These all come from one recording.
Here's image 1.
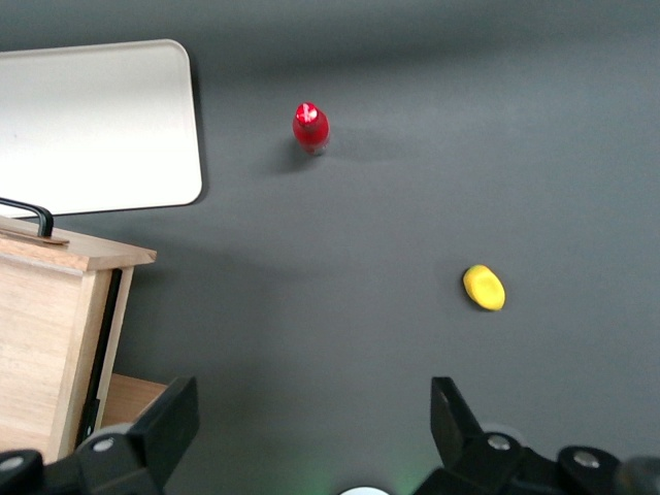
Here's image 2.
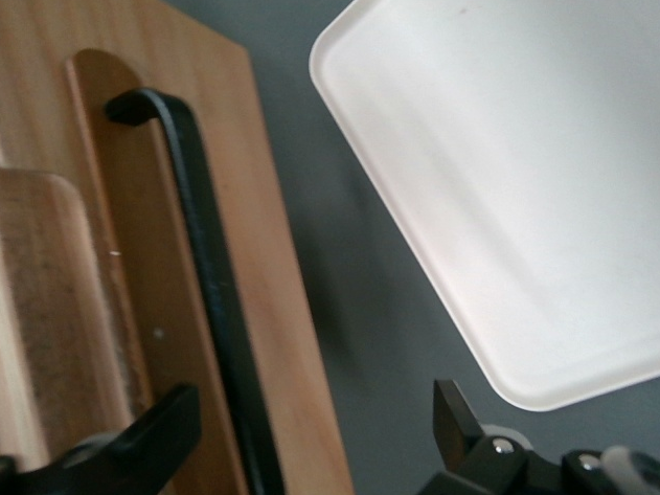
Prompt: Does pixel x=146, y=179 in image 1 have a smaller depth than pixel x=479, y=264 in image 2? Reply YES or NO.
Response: NO

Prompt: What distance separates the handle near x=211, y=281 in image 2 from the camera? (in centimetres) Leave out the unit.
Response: 11.7

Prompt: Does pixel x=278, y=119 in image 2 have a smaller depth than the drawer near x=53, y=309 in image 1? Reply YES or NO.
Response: YES

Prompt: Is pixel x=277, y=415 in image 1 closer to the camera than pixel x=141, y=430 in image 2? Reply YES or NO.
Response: NO

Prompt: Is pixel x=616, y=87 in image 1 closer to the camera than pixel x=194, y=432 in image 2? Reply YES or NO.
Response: NO

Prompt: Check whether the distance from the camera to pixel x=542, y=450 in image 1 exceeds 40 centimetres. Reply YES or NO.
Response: YES

